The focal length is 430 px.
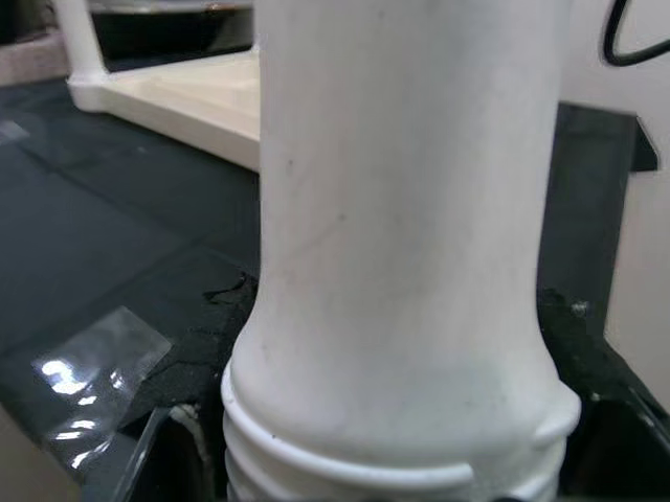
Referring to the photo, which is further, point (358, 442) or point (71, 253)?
point (71, 253)

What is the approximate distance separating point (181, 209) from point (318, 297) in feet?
1.141

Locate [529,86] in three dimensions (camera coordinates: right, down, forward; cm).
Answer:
(2.5, -2.2, 5.6)

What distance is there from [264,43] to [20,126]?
0.591 m

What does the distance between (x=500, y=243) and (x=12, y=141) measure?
0.575m

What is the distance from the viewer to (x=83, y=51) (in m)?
0.540

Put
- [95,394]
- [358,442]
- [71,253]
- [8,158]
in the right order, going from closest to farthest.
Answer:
[358,442]
[95,394]
[71,253]
[8,158]

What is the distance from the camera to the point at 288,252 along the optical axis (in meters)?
0.059

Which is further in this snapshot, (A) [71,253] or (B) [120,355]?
(A) [71,253]

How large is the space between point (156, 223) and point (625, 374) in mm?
352

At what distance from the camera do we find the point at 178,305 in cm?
27.5

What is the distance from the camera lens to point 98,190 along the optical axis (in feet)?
1.281

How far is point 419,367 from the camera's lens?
0.054 metres

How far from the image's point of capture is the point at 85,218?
0.353 m

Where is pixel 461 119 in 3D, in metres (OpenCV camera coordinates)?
(0.015, -0.017, 0.053)

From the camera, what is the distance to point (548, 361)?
0.064 metres

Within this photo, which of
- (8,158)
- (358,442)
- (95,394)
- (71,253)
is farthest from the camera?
(8,158)

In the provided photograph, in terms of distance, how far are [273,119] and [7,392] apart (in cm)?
24.5

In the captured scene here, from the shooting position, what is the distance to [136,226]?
0.348 m

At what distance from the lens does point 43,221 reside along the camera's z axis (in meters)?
0.345

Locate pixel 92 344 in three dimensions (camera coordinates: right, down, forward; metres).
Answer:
(-0.144, 0.051, 0.246)

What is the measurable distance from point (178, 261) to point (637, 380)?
11.76 inches
